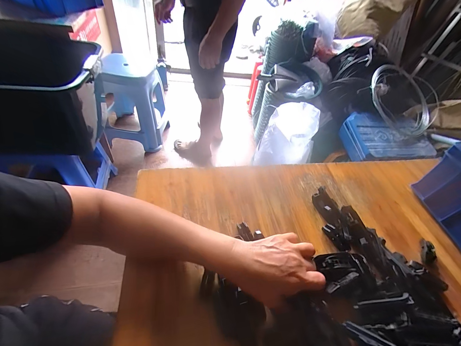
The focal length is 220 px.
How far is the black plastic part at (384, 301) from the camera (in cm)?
28.7
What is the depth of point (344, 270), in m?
0.314
